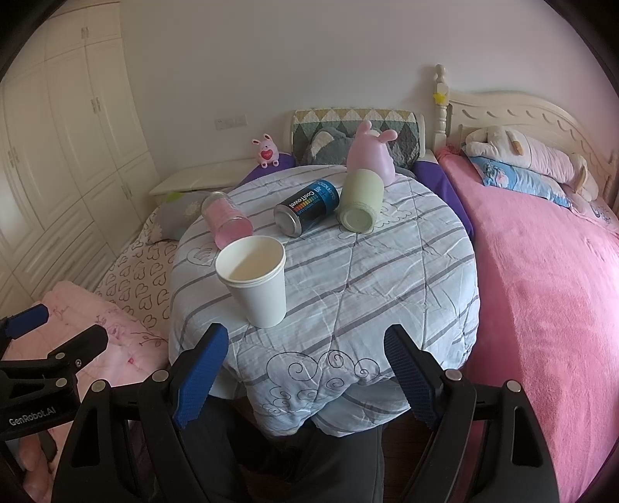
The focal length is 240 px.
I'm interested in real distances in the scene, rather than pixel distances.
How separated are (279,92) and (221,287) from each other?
1317mm

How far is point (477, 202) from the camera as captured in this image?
680 mm

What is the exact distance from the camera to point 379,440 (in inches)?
13.05

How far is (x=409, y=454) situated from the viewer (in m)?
0.49

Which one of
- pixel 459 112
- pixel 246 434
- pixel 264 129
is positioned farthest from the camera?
pixel 264 129

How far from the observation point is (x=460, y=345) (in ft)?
1.02

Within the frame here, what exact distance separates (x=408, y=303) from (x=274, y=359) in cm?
17.1

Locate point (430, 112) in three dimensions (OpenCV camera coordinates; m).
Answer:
(0.684, -0.834, 0.973)

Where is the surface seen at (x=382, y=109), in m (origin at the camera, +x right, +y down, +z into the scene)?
(0.404, -0.815, 1.008)

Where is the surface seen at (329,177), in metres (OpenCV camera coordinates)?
(0.060, -0.216, 0.555)

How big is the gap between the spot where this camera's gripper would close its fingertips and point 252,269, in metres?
0.12

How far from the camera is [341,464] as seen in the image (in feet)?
0.90

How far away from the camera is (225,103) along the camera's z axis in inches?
48.88

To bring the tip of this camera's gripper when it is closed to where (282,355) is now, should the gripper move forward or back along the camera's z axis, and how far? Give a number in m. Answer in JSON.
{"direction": "forward", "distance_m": 0.122}

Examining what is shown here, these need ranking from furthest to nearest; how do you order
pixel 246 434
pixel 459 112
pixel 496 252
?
pixel 459 112
pixel 496 252
pixel 246 434

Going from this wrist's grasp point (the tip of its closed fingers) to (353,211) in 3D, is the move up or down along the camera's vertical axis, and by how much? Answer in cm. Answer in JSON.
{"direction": "up", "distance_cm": 12.0}

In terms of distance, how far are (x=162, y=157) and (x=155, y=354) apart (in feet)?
5.86

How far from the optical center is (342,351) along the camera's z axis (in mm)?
243

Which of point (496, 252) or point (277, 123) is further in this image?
point (277, 123)

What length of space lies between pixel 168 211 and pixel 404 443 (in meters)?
1.54

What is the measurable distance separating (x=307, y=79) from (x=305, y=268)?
1255 mm

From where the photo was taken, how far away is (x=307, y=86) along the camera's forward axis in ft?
3.51

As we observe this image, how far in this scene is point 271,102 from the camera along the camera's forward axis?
118.7 centimetres

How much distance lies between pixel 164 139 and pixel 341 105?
4.680 ft

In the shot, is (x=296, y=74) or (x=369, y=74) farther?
(x=296, y=74)

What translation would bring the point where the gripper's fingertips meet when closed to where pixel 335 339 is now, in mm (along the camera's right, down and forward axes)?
(32, 45, 123)

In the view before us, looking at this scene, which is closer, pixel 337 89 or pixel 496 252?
pixel 496 252
